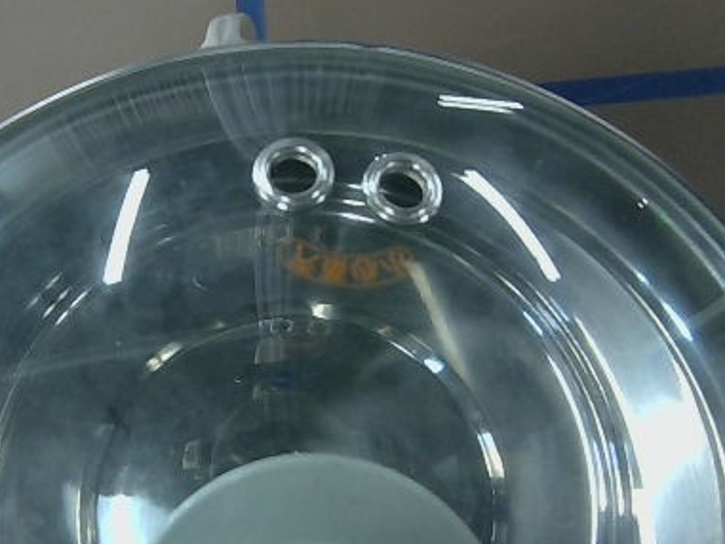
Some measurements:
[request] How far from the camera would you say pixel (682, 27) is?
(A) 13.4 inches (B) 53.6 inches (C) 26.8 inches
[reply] (A)
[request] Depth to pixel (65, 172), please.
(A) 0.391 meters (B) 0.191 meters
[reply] (B)
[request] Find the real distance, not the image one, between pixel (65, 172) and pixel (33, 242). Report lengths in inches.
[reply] 0.7 inches
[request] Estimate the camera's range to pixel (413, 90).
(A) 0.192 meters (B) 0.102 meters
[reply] (A)
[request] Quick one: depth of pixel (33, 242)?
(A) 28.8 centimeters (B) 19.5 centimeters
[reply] (B)
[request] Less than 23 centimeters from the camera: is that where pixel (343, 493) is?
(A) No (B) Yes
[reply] (B)
